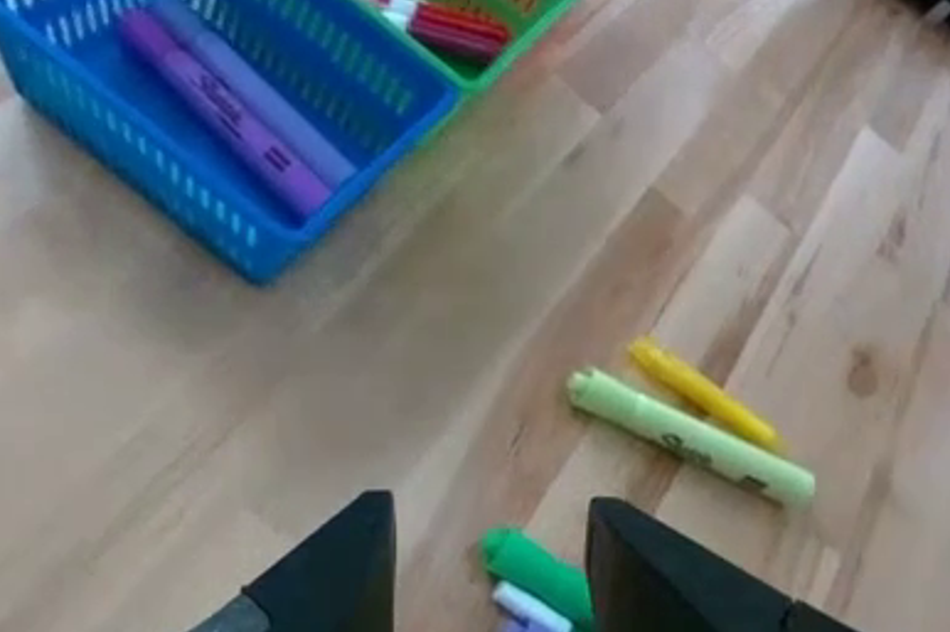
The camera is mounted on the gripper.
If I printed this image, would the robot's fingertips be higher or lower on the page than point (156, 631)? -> higher
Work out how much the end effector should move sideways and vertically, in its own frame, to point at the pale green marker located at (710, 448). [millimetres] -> right 110 millimetres, down 85 millimetres
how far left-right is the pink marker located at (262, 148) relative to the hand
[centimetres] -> left 8.1 centimetres
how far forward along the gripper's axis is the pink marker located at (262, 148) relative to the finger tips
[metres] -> 0.244 metres
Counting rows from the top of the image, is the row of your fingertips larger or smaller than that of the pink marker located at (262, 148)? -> larger
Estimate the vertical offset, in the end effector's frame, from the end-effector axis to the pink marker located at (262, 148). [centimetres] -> up 4.0 centimetres
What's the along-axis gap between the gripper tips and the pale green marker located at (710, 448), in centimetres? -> 22.4 centimetres
